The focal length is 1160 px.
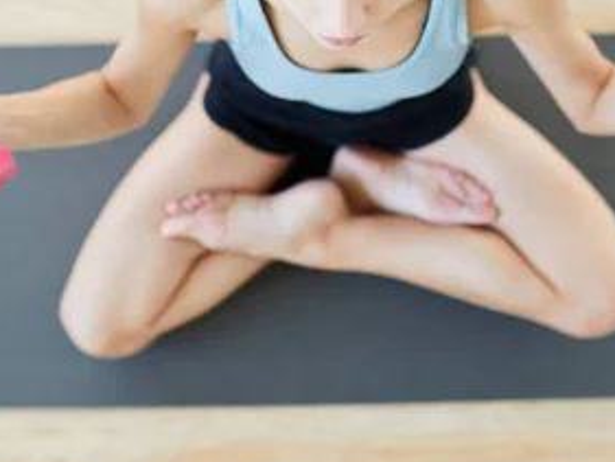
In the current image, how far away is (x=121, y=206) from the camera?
5.10ft

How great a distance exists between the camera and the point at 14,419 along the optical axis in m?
1.70

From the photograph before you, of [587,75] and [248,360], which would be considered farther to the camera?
[248,360]

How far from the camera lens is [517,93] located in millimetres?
1698

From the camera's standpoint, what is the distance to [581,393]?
168cm

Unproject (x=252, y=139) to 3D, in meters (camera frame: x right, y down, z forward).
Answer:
(-0.07, -0.12, 1.48)

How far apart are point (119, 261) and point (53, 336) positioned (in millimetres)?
218

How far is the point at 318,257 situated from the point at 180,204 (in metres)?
0.20

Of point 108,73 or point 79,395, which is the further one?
point 79,395

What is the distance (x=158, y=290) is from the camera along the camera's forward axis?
1.57 m

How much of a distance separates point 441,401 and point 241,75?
2.00 feet

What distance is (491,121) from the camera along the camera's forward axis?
4.88 feet

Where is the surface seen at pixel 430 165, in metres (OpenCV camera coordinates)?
(0.16, -0.09, 1.52)

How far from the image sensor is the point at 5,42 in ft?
5.76

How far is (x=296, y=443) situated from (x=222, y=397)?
126 mm

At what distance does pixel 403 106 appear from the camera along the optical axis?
136 centimetres

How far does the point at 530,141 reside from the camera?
4.96 feet

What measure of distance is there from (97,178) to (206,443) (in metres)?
0.42

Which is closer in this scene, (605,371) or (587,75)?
(587,75)

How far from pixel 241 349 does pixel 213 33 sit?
21.7 inches

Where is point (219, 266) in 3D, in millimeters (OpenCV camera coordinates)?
(-120, 48, 1602)
